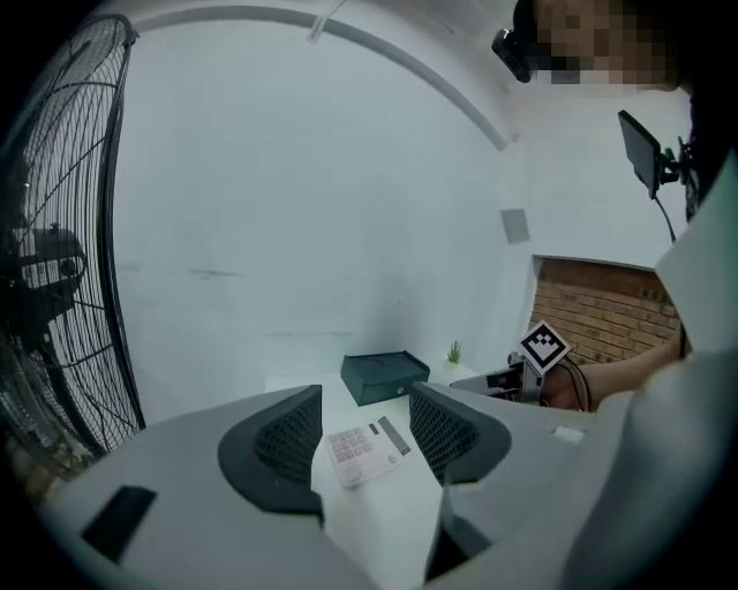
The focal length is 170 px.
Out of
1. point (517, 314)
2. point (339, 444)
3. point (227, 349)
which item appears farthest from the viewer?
point (517, 314)

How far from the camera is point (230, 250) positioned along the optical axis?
36.1 centimetres

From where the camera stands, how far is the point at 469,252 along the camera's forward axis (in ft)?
2.528

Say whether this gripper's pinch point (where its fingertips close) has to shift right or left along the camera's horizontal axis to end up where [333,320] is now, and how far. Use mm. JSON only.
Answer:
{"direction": "left", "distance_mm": 122}

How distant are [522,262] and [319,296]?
122.3cm

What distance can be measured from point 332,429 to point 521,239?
138.6 centimetres

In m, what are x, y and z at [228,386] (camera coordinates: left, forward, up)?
(0.432, 0.405, -0.278)

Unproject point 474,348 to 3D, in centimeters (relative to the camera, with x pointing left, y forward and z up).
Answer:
(-64.4, 96.3, -33.0)

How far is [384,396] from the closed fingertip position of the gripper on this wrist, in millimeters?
444

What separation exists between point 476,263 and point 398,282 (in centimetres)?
51.1

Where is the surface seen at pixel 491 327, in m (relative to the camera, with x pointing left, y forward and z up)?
(-0.811, 1.020, -0.216)

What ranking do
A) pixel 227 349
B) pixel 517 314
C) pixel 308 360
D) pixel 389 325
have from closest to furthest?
1. pixel 227 349
2. pixel 308 360
3. pixel 389 325
4. pixel 517 314

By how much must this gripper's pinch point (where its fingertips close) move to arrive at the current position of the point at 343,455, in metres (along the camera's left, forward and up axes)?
(0.066, 0.174, -0.282)

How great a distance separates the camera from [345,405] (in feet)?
1.438

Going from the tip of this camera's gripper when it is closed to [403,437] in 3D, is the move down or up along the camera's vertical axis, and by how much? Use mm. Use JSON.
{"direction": "down", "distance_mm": 297}

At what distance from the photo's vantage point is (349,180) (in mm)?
465

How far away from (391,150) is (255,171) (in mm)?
444

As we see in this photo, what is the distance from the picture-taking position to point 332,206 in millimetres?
461

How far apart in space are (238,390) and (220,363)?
0.105 meters

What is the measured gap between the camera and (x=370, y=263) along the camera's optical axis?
0.546 m

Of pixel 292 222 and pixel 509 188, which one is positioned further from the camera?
pixel 509 188

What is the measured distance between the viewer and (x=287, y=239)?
42.5cm

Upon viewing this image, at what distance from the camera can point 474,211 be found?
0.746 m

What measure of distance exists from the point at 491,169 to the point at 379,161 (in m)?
0.825

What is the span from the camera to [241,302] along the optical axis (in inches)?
15.67

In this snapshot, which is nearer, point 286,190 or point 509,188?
point 286,190

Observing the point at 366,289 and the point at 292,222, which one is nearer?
the point at 292,222
